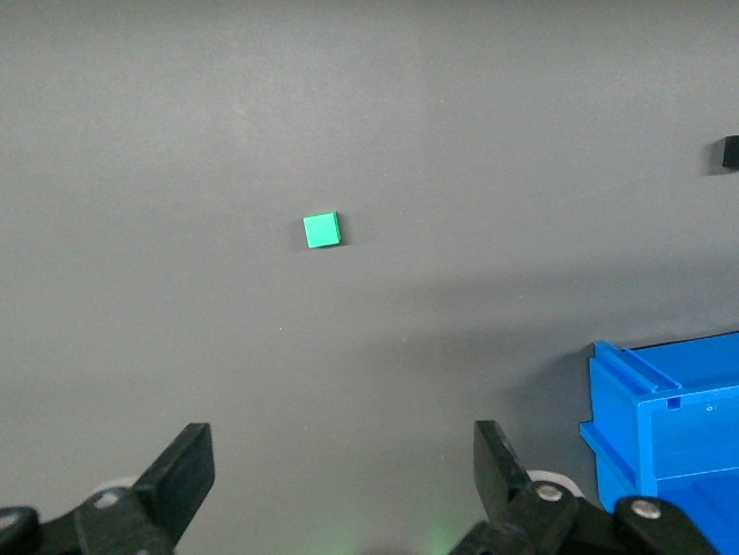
Measured across, the green cube at x=321, y=226 comes to 3.7 centimeters.
From where the picture was taken, the green cube at x=321, y=226 is about 51.3 centimeters away.
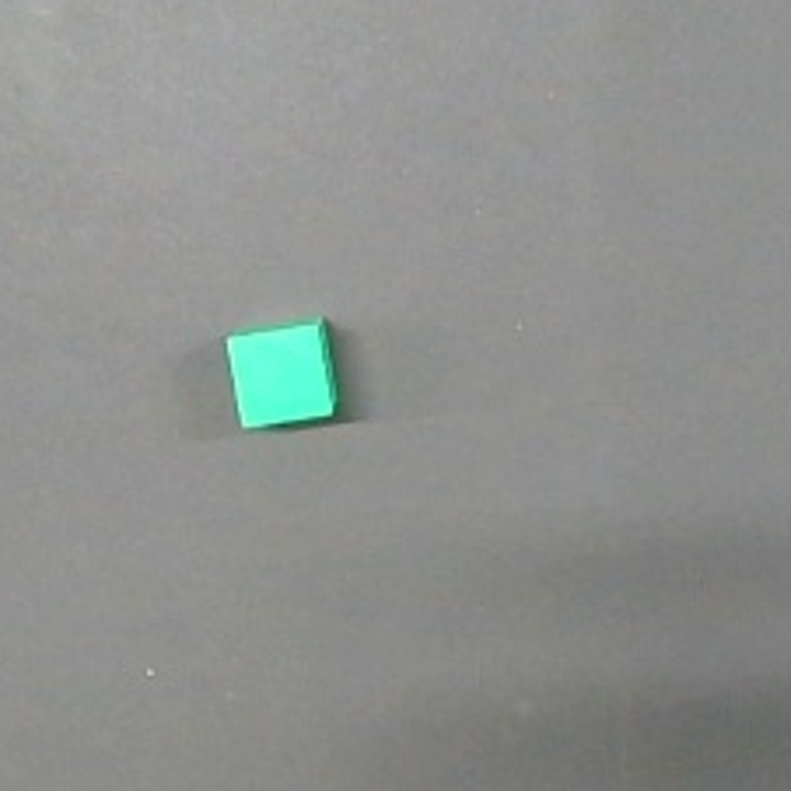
From where the picture was taken, the green cube at x=281, y=365 is about 51.3 centimeters away.
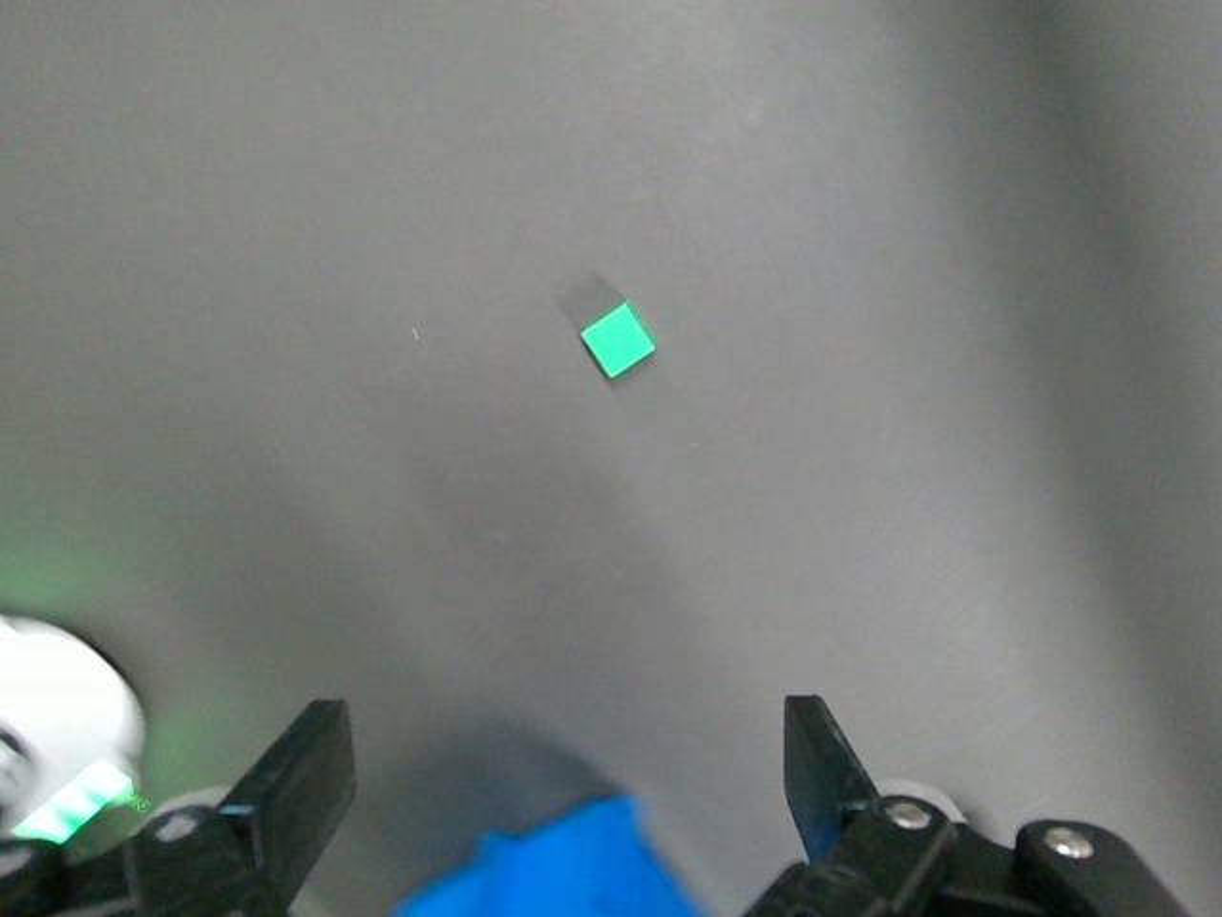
From where the picture was taken, the green cube at x=617, y=339 is about 48.1 centimeters away.
